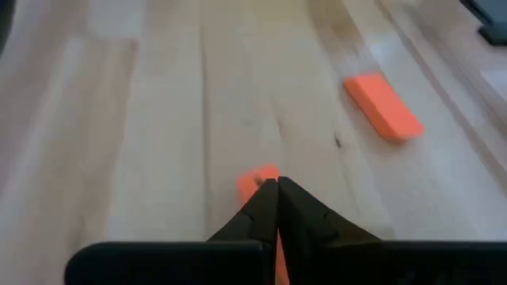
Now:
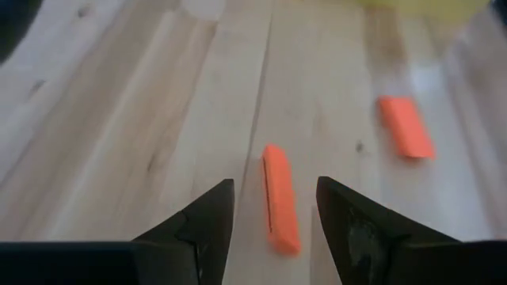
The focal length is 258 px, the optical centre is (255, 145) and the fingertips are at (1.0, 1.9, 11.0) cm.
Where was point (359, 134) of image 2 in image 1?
[332, 126]
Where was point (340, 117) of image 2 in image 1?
[305, 112]
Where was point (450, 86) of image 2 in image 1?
[412, 50]
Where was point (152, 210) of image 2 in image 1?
out of view
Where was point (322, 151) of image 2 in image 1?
[296, 157]
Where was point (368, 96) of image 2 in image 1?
[330, 80]
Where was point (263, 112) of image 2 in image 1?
[213, 128]
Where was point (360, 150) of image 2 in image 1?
[340, 143]
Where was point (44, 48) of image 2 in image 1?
out of view
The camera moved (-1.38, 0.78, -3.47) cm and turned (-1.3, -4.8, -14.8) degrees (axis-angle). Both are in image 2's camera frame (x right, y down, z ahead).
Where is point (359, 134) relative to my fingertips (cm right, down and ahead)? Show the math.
In image 1: (332, 126)
Lens distortion: small
Corrected for the turn = (332, 126) rotated by (1.3, 4.8, 14.8) degrees = (359, 143)
Shift in y = 143 − 134 = 9 px, too small to triangulate
Depth by eye ≈ 18.8 cm
Right of the camera = (x − centre x) × depth ÷ focal length = (359 − 255) × 18.8 ÷ 258 = 7.6 cm
Down from the camera = (y − centre y) × depth ÷ focal length = (134 − 145) × 18.8 ÷ 258 = -0.8 cm
From the fingertips = (right, down, depth) − fingertips = (7.6, -0.8, 18.8) − (1.0, 1.9, 11.0) = (6.6, -2.7, 7.8) cm
Between the fingers? no
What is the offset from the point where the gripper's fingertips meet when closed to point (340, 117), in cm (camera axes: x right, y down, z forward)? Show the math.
In image 1: (305, 112)
Lens distortion: small
Corrected for the turn = (305, 112) rotated by (1.3, 4.8, 14.8) degrees = (336, 122)
Shift in y = 122 − 117 = 5 px, too small to triangulate
Depth by eye ≈ 19.3 cm
Right of the camera = (x − centre x) × depth ÷ focal length = (340 − 255) × 19.3 ÷ 258 = 6.4 cm
Down from the camera = (y − centre y) × depth ÷ focal length = (117 − 145) × 19.3 ÷ 258 = -2.1 cm
From the fingertips = (right, down, depth) − fingertips = (6.4, -2.1, 19.3) − (1.0, 1.9, 11.0) = (5.4, -4.0, 8.3) cm
Between the fingers? no
